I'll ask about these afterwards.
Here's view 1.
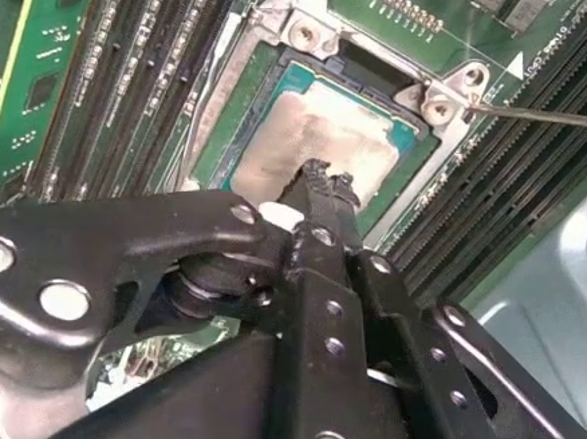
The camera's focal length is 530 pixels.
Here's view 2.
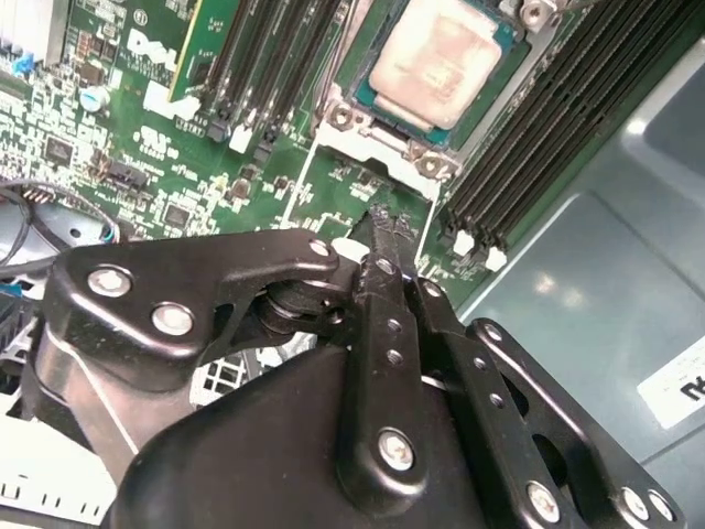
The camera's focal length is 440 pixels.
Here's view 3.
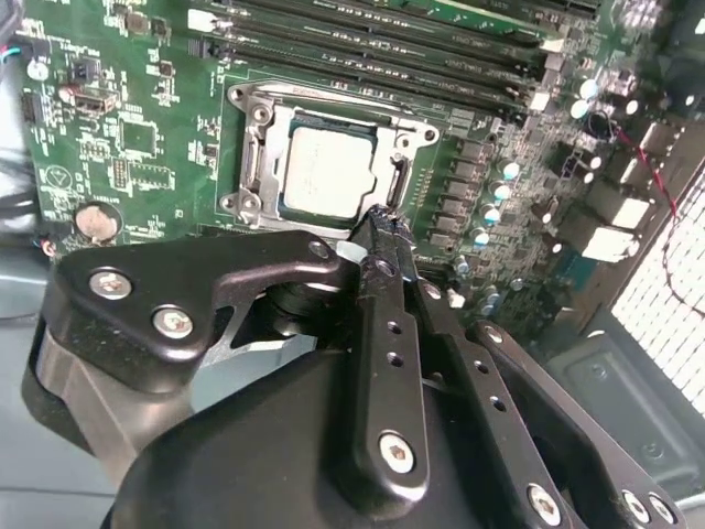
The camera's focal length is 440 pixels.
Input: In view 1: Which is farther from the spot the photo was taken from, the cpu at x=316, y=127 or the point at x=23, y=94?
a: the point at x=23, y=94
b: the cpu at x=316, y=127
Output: b
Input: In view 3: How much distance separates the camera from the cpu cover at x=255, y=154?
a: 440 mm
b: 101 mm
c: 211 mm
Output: c
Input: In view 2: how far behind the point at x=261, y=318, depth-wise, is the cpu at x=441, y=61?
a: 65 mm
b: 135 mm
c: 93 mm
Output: a
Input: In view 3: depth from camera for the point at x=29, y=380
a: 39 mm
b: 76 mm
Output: b
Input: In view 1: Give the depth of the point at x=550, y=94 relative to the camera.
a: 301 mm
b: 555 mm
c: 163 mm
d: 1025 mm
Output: c
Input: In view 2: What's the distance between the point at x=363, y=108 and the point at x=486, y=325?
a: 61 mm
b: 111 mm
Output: b
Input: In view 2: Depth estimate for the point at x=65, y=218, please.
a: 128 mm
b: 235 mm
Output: b
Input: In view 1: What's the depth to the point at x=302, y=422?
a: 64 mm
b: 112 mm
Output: a
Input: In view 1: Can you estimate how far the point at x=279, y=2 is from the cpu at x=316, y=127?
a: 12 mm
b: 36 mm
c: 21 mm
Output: b
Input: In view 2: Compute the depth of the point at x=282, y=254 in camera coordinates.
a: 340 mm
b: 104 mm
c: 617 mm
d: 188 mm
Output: b
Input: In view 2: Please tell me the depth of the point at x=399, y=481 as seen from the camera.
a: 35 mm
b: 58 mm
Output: b
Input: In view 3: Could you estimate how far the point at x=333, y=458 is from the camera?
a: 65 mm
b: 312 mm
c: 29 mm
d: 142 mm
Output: a
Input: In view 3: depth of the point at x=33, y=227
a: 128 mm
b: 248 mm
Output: b
